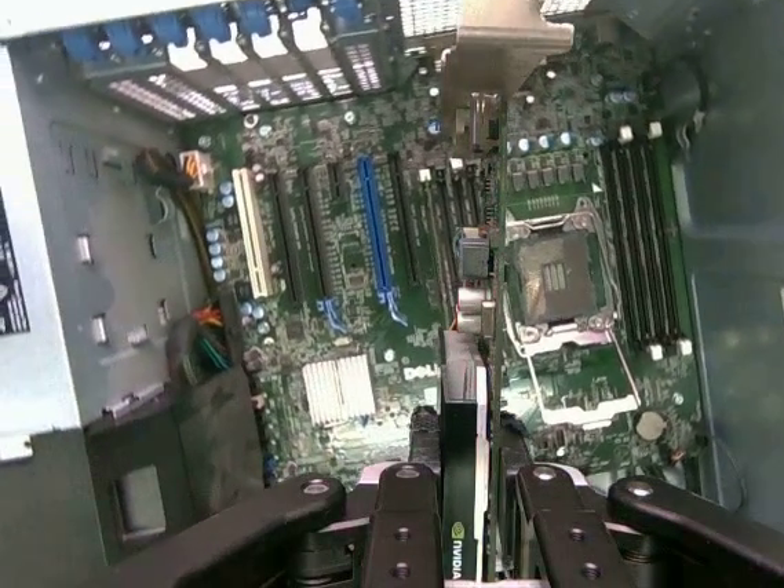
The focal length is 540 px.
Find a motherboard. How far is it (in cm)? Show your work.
Location: (341, 210)
Edges: (239, 317), (677, 238)
Size in the image = √((677 - 239)² + (317 - 238)²) = 445 px
True size ≈ 30.5 cm
Depth = focal length × true size / size in the image = 540 × 30.5 / 445 = 37.0 cm
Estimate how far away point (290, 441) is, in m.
0.38
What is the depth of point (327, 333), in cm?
37.4
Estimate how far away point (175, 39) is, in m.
0.25
